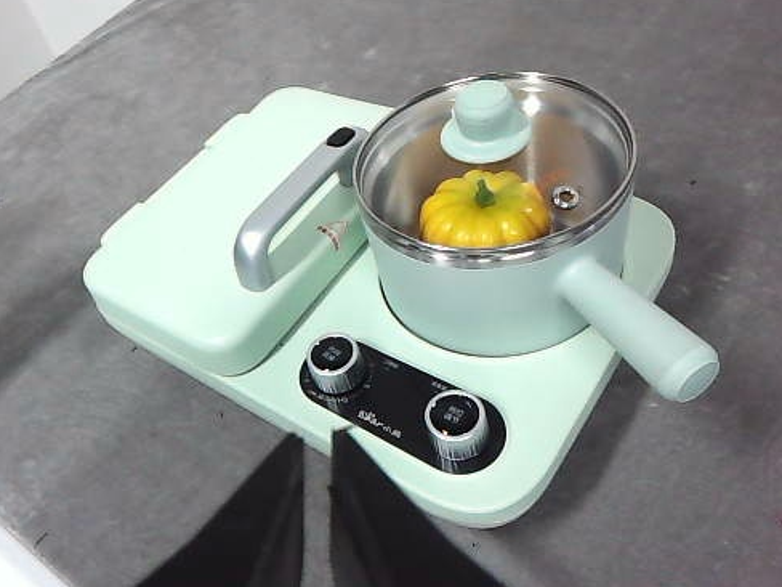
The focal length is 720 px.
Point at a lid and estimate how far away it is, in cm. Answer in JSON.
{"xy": [495, 143], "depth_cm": 39.4}
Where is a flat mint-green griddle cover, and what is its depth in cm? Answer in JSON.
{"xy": [204, 244], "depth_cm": 51.3}
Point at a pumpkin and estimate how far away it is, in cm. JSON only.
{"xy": [486, 214], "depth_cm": 43.9}
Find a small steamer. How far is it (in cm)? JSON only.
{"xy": [495, 302], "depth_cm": 39.4}
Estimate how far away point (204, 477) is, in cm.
49.1
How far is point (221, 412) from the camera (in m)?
0.523
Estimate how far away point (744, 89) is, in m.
0.612
